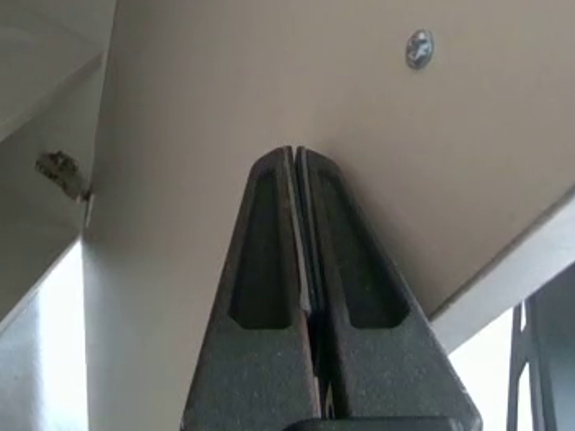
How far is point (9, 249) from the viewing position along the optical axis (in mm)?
587

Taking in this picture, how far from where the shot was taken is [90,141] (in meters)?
0.54

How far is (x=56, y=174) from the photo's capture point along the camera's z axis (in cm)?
56.7

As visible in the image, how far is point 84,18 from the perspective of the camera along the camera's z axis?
1.459 ft

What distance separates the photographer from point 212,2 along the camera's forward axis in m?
0.23

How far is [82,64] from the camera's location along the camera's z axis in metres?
0.43

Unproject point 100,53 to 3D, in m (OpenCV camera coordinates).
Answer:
(-0.166, -0.144, 0.460)

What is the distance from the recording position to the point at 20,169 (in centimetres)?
59.5

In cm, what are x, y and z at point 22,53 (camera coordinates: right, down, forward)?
(-21.0, -12.8, 40.5)

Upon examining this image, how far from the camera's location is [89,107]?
511 millimetres

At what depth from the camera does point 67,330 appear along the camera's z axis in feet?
2.42
